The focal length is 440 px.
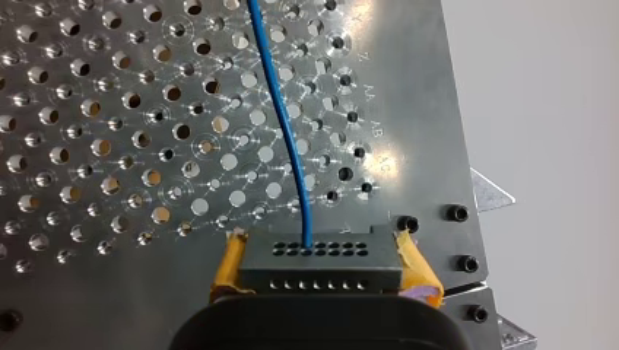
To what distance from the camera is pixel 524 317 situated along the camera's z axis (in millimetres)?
303

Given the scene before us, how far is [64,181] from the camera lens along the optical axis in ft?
0.721

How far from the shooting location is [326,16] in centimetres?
23.3

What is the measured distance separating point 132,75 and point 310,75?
90 mm

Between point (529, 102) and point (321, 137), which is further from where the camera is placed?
point (529, 102)

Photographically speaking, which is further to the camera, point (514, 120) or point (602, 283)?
point (602, 283)

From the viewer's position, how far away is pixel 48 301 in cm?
22.2

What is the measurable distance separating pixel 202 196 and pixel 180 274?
4.3 centimetres

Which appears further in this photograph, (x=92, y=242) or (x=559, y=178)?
(x=559, y=178)

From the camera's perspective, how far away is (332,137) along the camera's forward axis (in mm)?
238

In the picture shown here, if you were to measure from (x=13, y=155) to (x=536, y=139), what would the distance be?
0.299m

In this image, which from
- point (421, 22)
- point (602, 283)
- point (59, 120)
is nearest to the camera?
point (59, 120)

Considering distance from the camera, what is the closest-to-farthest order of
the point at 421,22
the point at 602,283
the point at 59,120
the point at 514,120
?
the point at 59,120 < the point at 421,22 < the point at 514,120 < the point at 602,283

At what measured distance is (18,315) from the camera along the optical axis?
22.0cm

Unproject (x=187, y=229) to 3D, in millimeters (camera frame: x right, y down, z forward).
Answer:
(-65, 22, 230)

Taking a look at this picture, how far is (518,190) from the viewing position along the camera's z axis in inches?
11.19

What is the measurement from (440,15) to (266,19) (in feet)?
0.312

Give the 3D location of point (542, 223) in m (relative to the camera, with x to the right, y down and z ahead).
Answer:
(0.153, 0.024, 0.292)

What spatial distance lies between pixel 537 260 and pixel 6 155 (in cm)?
31.9

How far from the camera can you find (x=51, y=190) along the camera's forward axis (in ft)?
0.719

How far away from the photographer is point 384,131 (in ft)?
0.794

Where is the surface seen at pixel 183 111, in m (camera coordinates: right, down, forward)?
(-0.066, -0.039, 0.226)

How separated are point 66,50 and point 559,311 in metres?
0.341
